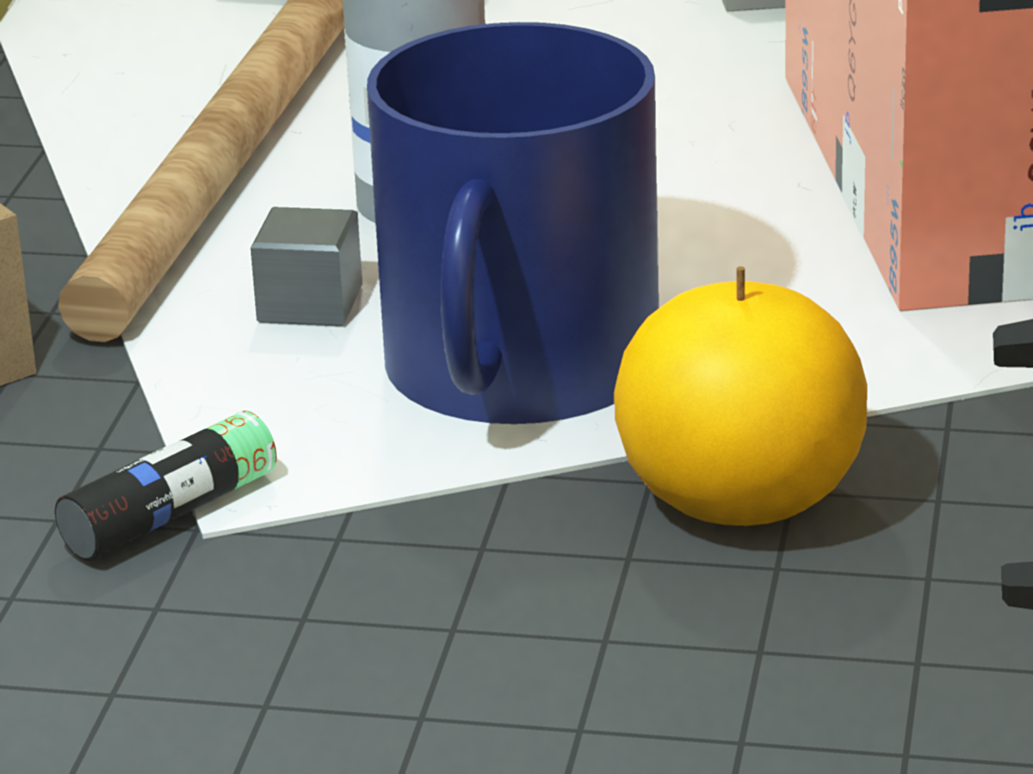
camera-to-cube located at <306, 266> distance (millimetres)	1055
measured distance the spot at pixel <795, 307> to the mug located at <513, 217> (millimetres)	97
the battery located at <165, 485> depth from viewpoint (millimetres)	945
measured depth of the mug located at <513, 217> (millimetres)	968
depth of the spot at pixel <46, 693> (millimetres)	883
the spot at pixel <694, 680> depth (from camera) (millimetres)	878
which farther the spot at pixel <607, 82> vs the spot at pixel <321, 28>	spot at pixel <321, 28>
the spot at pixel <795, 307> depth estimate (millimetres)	925
